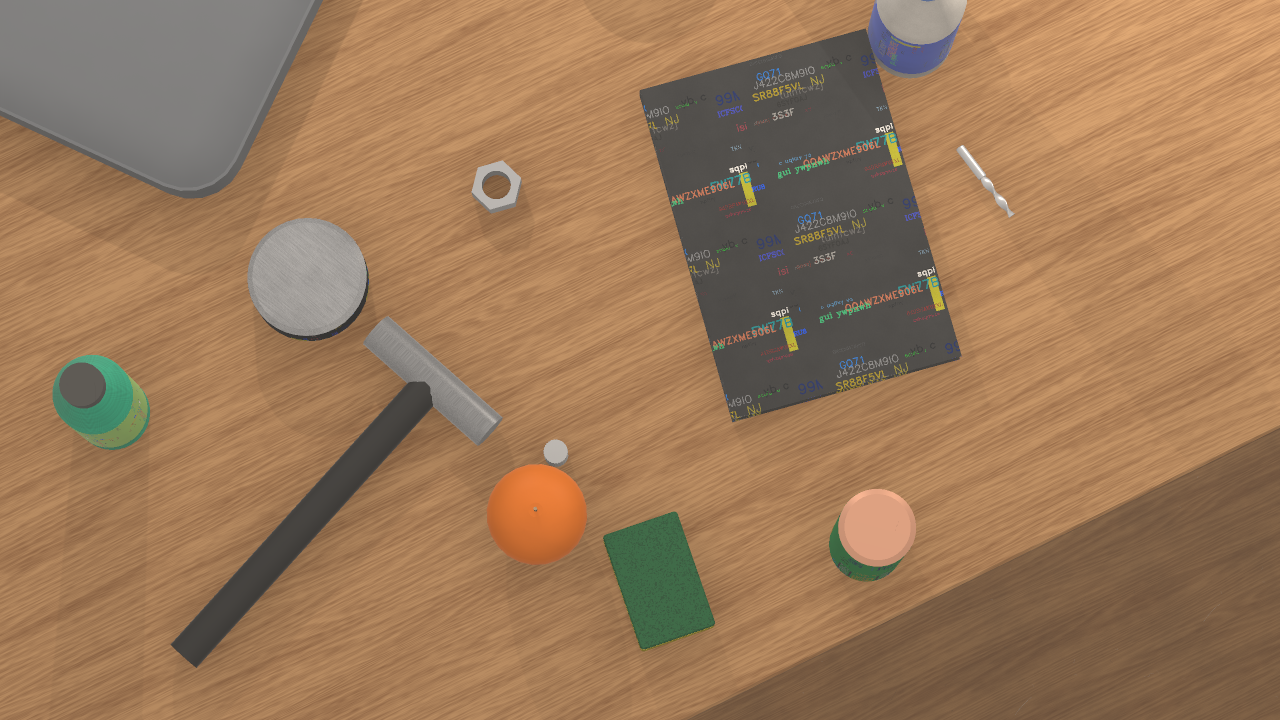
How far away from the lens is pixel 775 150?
272.7cm

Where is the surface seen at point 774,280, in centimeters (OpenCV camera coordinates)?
(9.6, -5.7, 271.3)

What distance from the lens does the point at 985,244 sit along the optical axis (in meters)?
2.734

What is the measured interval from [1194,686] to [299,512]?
3.451 feet

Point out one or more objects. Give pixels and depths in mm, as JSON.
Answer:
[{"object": "hammer", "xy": [344, 478], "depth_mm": 2685}, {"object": "bottle", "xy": [101, 402], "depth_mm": 2583}]

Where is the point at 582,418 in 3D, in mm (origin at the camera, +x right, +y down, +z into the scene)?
(-41, 42, 2716)

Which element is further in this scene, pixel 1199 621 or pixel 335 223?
pixel 1199 621

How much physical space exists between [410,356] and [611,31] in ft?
0.926

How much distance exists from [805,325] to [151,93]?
1.649 feet

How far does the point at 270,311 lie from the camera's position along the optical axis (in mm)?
2692

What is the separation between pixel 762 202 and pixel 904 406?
17.8 cm

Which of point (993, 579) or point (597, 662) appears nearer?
point (597, 662)

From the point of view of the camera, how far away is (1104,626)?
341.6cm

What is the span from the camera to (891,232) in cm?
271.8

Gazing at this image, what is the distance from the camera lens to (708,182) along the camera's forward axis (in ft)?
8.935

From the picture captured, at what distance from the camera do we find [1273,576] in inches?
134.72

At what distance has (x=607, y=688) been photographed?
8.824 ft
